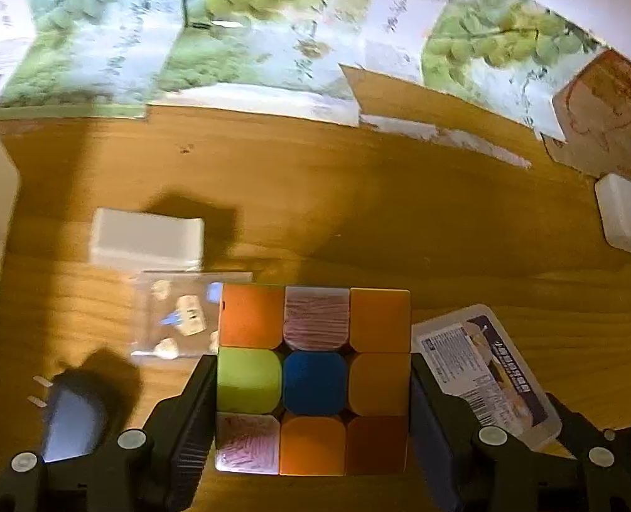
Operator: I need to know which of the spot at x=235, y=305 and the spot at x=159, y=161 is farther from the camera.
Robot: the spot at x=159, y=161
Operator: Which of the spot at x=570, y=398 and the spot at x=205, y=410 is at the front, depth-wise?
Robot: the spot at x=205, y=410
Operator: In this picture, how far from the camera is the spot at x=490, y=18?
Robot: 24.8 cm
Operator: Find the distance between the spot at x=284, y=167 and the camera.
Robot: 24.1 cm
